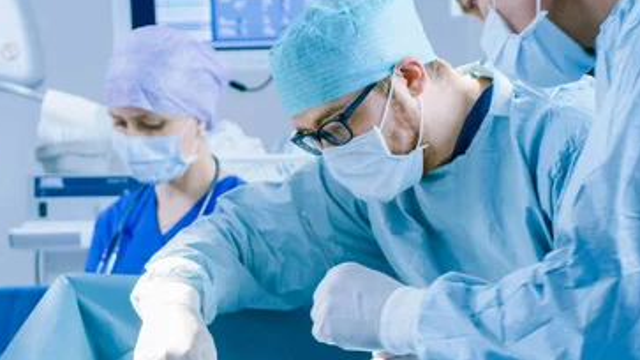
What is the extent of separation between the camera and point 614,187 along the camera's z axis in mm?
1010

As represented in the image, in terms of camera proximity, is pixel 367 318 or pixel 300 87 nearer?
pixel 367 318

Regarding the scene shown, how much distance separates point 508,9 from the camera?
132 centimetres

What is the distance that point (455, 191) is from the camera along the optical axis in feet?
5.13

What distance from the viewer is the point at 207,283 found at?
1.51m

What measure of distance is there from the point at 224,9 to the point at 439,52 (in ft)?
3.91

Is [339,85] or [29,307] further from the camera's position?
[29,307]

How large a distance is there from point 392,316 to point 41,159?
221 cm

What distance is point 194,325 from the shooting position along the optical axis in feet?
4.65

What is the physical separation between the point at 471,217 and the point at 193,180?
3.43 feet

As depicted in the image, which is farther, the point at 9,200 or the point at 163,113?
the point at 9,200

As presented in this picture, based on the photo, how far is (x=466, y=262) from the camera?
156cm

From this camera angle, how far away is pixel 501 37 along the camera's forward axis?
134 cm

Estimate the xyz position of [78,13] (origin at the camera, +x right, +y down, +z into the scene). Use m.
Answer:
(-0.97, -0.67, 4.33)

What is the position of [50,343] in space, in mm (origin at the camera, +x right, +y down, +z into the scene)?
(-352, 213, 1406)

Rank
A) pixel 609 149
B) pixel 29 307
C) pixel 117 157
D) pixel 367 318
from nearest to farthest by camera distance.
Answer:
pixel 609 149, pixel 367 318, pixel 29 307, pixel 117 157

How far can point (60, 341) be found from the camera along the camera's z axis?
1414mm

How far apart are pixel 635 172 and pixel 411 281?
2.03ft

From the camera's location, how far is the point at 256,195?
1.72 m

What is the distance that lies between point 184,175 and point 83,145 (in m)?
0.82

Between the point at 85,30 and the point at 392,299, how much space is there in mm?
3339

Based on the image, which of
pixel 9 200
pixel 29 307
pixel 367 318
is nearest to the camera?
pixel 367 318

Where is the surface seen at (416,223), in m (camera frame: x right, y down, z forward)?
(0.14, 0.06, 1.61)
